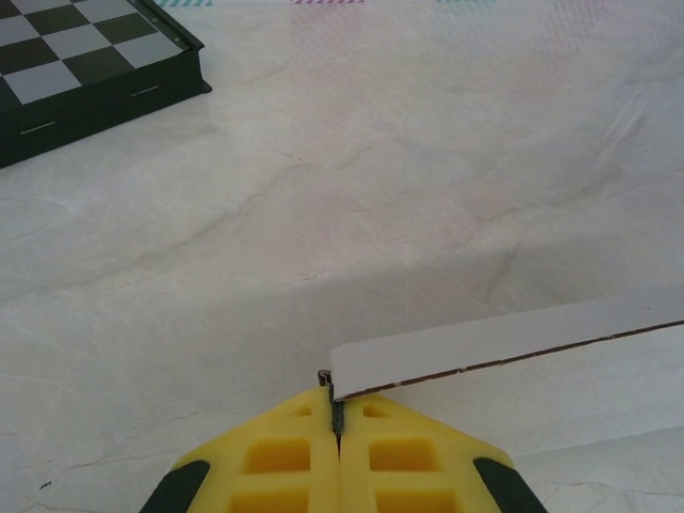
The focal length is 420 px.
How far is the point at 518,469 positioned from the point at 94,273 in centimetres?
26.5

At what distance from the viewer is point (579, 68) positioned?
0.447 meters

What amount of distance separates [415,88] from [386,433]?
0.386 metres

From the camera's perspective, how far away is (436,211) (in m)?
0.310

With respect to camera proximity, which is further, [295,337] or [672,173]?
[672,173]

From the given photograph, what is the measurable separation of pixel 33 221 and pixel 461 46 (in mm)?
433

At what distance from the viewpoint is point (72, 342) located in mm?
230

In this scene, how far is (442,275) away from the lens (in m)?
0.277

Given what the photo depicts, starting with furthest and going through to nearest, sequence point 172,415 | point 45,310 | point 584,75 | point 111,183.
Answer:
point 584,75 → point 111,183 → point 45,310 → point 172,415

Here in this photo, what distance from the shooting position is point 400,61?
42.6 centimetres

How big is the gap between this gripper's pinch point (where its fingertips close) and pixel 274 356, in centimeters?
14.9

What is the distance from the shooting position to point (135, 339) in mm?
235

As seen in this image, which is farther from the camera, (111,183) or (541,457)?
(111,183)

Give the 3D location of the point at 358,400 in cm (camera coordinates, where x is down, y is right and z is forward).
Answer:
(2.9, 0.5, 8.4)

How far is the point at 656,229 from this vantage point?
0.317 meters

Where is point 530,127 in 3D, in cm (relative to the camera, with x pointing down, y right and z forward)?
(-11.8, 17.7, 37.9)

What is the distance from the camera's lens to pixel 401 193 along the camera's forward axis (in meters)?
0.317

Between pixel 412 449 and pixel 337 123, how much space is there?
1.062 feet

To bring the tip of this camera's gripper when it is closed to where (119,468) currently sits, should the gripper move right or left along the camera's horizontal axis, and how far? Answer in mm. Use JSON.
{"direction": "left", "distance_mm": 104}

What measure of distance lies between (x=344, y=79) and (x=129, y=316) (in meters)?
0.287

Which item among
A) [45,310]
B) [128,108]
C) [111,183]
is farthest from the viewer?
[128,108]

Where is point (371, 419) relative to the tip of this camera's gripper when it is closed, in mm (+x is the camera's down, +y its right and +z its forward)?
(-6, 6, -17)

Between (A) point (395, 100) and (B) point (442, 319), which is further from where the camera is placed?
(A) point (395, 100)

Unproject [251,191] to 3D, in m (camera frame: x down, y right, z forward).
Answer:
(-0.048, -0.061, 0.306)

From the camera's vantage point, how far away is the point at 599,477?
0.212 meters

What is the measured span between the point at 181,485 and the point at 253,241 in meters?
0.229

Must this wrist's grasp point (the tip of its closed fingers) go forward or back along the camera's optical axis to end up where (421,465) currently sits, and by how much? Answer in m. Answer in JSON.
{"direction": "back", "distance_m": 0.020}
